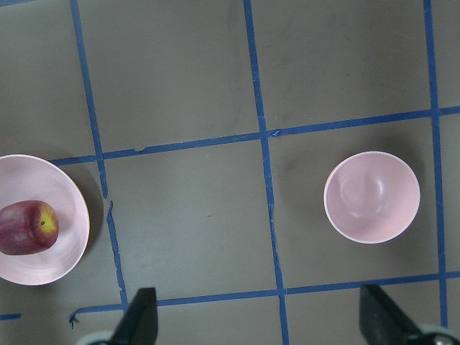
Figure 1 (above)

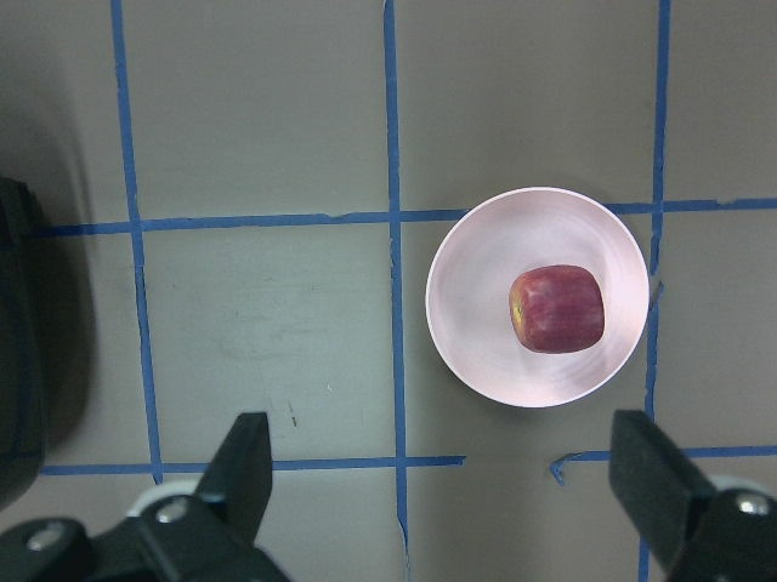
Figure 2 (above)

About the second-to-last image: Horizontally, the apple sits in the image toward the left.
